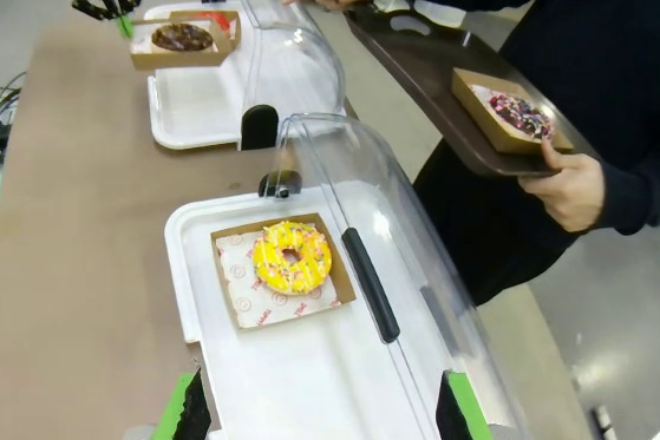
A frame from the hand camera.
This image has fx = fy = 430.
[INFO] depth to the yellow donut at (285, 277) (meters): 0.490
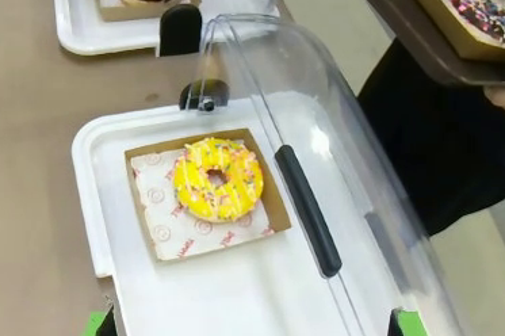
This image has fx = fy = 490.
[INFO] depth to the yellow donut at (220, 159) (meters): 0.510
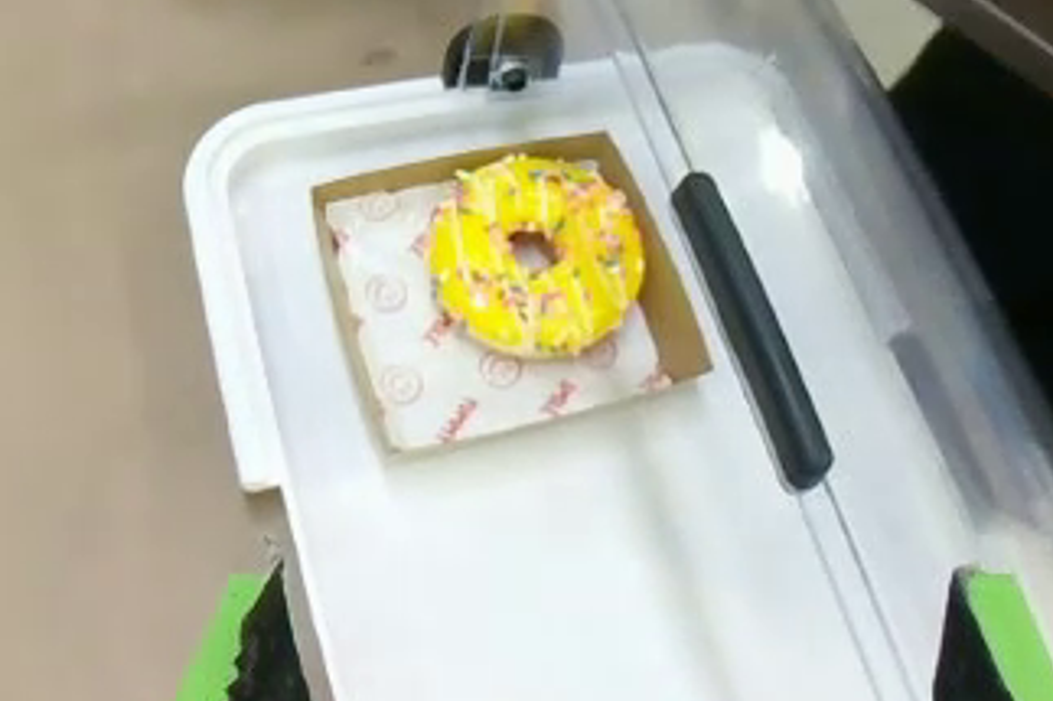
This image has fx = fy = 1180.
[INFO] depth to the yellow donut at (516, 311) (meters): 0.491
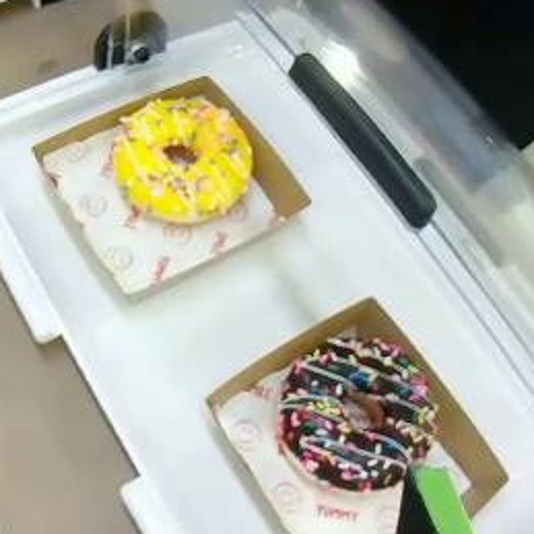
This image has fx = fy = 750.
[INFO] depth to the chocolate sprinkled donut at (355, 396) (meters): 0.414
